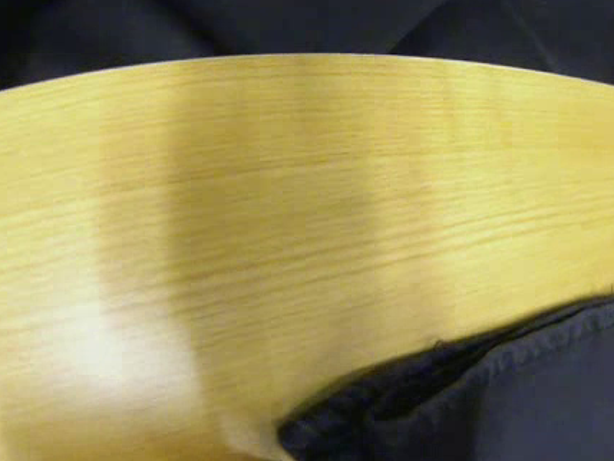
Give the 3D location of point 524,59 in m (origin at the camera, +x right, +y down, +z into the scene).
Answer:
(0.239, -0.243, 0.471)

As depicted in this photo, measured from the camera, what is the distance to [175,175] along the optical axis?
0.482 ft

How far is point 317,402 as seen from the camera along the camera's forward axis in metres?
0.146

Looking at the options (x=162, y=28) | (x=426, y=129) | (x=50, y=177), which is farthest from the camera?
(x=162, y=28)

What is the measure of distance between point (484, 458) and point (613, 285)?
0.124m

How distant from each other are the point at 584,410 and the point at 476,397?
0.239 ft

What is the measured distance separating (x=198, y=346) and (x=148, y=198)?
0.182 ft

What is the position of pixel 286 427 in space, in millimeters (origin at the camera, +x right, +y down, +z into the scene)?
(-10, 73, 141)

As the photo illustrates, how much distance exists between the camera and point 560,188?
0.189m

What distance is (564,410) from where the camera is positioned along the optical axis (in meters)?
0.165

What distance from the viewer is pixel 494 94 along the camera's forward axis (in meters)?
0.186

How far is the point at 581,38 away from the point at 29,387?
21.83 inches

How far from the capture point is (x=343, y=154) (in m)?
0.162

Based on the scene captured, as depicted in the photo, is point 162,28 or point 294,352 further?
point 162,28

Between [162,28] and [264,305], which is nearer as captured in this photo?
[264,305]

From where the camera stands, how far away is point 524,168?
0.184 m

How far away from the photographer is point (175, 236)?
14.4cm

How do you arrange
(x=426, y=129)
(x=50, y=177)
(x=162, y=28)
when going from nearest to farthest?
(x=50, y=177) < (x=426, y=129) < (x=162, y=28)

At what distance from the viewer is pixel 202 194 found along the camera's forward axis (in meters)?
0.148

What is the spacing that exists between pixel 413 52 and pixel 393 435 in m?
0.526

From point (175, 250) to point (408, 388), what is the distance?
9.6cm

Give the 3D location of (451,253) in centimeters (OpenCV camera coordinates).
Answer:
(5.5, 0.9, 16.9)

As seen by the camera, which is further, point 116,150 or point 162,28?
point 162,28
